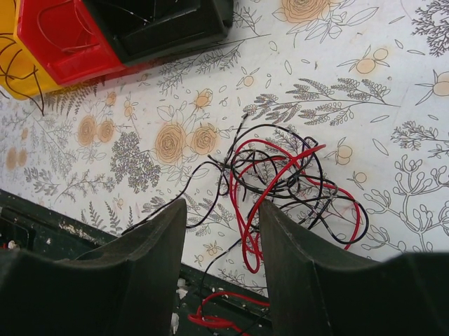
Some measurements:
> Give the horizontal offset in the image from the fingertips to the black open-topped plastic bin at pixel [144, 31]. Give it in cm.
7.1 centimetres to the left
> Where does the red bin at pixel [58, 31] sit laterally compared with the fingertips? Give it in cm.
20.0 centimetres to the left
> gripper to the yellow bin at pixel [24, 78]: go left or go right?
left
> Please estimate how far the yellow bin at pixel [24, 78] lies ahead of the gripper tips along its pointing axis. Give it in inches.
around 9.5 inches
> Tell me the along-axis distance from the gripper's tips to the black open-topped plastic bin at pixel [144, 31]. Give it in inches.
around 6.7 inches
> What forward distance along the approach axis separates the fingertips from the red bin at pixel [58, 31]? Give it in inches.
around 10.1 inches
